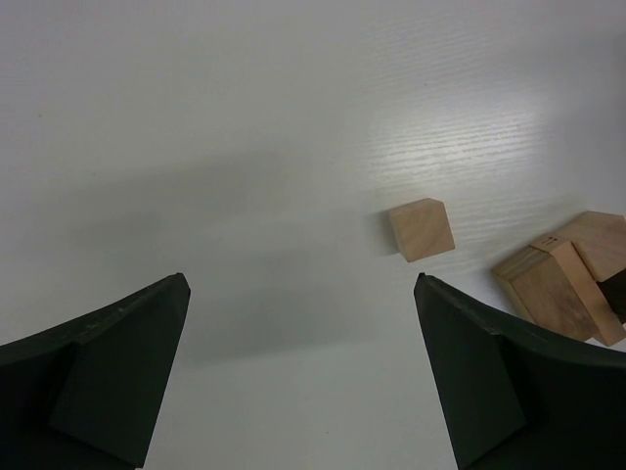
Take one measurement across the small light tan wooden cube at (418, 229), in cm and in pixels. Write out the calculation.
True size: about 3.2 cm
Edges: (395, 236), (448, 221)
Apparent size = sqrt((448 - 395)^2 + (236 - 221)^2) = 55 px
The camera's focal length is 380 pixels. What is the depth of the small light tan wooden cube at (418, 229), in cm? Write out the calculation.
Distance from the camera = focal length * true size / apparent size = 380 * 3.2 / 55 = 22.1 cm
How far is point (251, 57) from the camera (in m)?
0.239
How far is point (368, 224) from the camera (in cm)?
25.4
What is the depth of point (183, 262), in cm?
26.2
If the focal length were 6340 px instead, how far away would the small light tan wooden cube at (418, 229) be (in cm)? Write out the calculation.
Distance from the camera = focal length * true size / apparent size = 6340 * 3.2 / 55 = 368.9 cm
